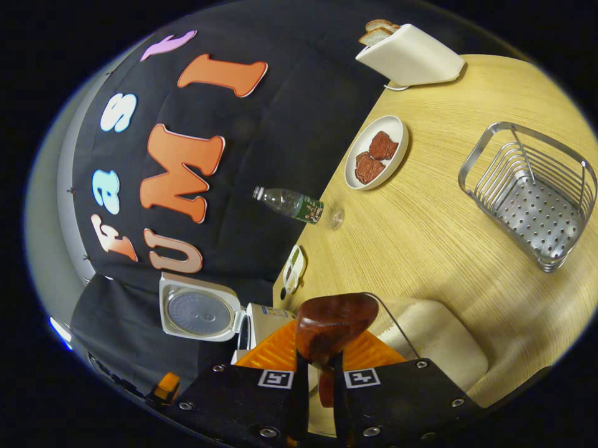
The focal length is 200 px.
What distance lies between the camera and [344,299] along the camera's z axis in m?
0.078

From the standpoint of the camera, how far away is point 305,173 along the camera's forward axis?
639 mm

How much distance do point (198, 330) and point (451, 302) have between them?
62.5 centimetres

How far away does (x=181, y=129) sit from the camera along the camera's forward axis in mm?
492

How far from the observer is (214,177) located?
0.610 metres

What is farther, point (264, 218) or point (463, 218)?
point (264, 218)

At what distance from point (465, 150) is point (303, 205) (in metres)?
0.330

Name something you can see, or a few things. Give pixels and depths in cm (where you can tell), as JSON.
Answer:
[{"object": "small white condiment dish", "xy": [293, 269], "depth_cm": 66.1}, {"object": "dark brown wooden spoon", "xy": [327, 324], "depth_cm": 7.1}, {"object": "clear plastic bottle", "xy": [290, 205]}, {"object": "silver wire chopstick holder", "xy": [530, 195]}, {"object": "pale wooden table", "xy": [433, 231], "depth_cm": 21.7}]

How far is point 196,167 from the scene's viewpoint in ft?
1.895

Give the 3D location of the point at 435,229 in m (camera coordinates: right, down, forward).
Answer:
(0.174, 0.008, 0.214)

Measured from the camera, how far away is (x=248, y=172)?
618mm

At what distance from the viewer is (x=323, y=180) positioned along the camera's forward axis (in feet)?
2.159

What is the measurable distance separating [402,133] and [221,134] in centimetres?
50.5

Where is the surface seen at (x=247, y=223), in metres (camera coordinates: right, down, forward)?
(-0.192, -0.004, 0.728)

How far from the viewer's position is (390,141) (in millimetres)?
347

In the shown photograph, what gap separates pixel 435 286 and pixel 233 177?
63.2cm

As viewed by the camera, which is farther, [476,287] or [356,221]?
[356,221]

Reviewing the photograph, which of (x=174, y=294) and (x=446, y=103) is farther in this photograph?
(x=174, y=294)
